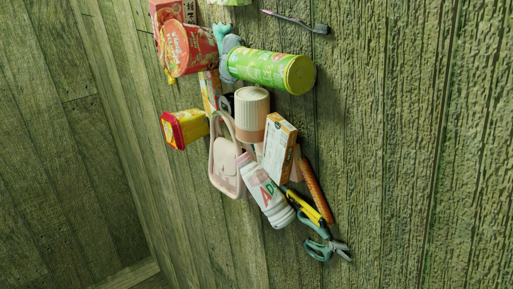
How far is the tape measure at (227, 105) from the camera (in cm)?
96.3
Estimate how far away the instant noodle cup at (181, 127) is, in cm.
116.0
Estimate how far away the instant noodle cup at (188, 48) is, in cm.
91.9
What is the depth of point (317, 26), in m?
0.656
